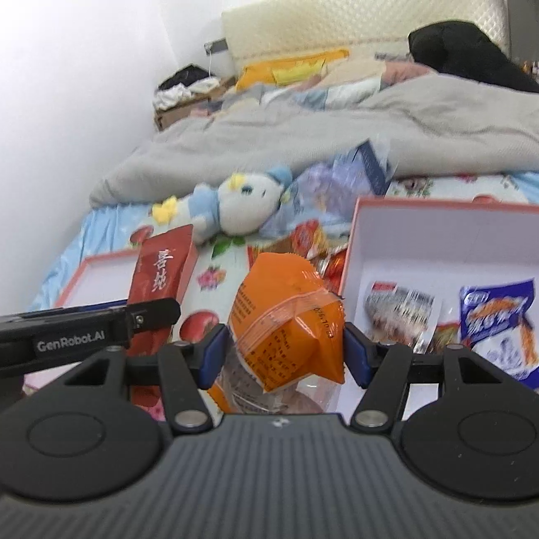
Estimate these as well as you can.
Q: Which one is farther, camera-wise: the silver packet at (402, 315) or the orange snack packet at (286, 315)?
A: The silver packet
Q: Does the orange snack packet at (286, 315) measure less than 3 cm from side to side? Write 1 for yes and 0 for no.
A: 0
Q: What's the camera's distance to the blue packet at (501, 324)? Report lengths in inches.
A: 11.5 in
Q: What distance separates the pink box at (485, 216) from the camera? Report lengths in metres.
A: 0.364 m
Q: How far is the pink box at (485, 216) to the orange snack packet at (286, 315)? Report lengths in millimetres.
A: 386 mm
